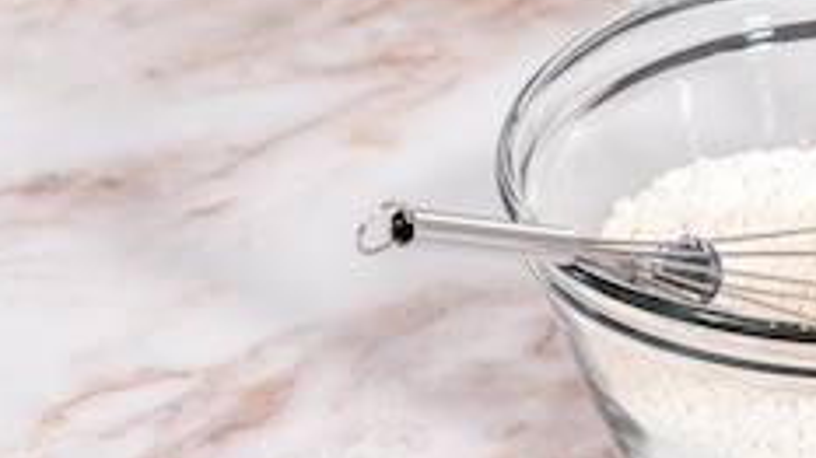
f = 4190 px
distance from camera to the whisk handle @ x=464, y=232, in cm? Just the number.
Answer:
122.4
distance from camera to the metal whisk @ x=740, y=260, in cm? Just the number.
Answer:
130.3
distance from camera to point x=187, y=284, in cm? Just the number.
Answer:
142.7
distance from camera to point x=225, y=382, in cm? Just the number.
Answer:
137.4
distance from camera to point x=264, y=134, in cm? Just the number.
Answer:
151.6
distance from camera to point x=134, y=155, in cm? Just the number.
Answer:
150.8
